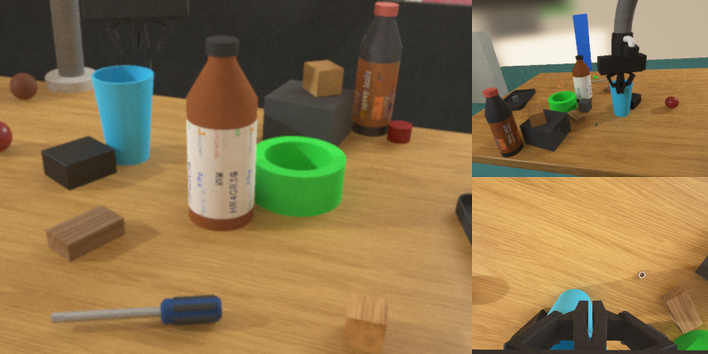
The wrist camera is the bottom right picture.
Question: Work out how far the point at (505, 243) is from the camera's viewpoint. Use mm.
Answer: Approx. 213 millimetres.

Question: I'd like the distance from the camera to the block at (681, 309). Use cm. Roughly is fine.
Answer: Approx. 22 centimetres.

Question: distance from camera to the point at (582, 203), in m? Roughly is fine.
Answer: Approx. 0.21 metres.

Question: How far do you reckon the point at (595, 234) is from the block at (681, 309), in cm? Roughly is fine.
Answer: Approx. 16 centimetres.

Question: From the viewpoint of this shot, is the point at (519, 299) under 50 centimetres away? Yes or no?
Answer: Yes.

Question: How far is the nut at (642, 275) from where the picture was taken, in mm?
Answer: Approx. 228 millimetres.

